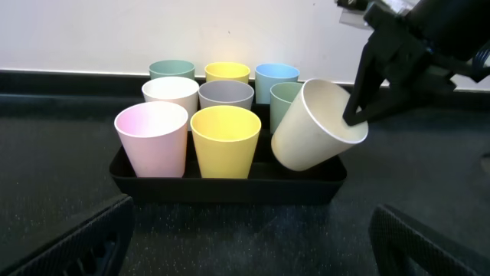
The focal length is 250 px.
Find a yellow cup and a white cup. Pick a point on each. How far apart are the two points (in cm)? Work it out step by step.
Yellow cup: pixel (225, 125), depth ≈ 29.3 cm
White cup: pixel (314, 134), depth ≈ 22.6 cm
Difference across the image ≈ 8.5 cm
Depth difference = 29.3 − 22.6 = 6.7 cm
Distance = √(difference across the image² + depth difference²) = √(8.5² + 6.7²) = 10.8 cm
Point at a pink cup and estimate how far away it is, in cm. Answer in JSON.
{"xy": [150, 123], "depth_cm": 28.5}
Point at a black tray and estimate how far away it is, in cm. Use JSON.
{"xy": [276, 185], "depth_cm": 25.8}
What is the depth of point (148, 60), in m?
0.46
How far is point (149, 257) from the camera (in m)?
0.22
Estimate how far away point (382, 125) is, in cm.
45.5
